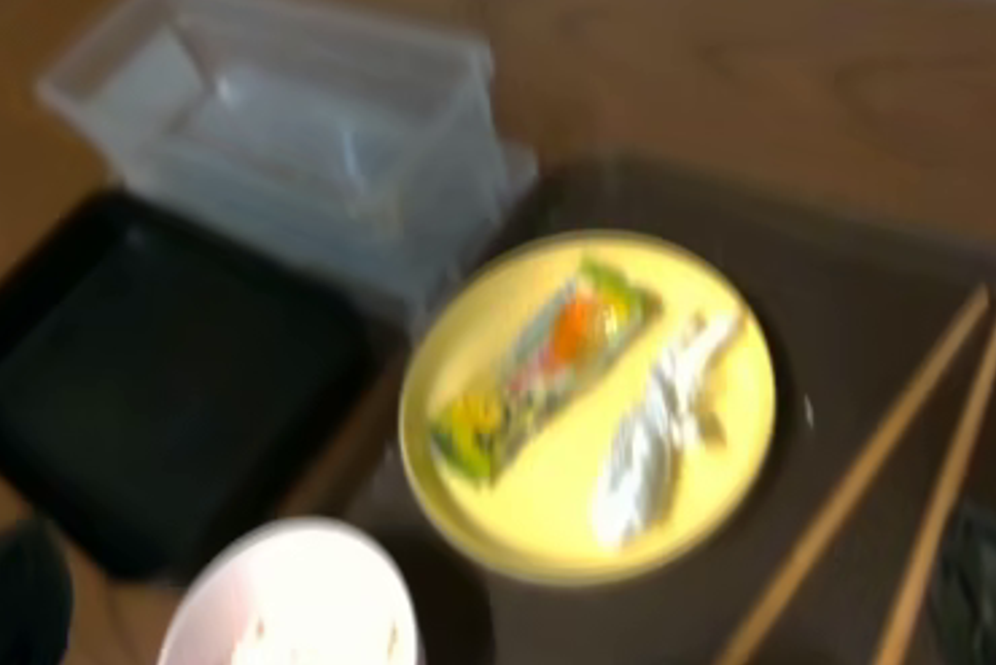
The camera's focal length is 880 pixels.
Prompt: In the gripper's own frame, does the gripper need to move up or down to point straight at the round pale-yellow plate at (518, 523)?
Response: down

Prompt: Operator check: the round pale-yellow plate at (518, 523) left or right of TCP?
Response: right

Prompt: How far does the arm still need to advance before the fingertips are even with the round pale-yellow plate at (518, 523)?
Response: 0.259 m

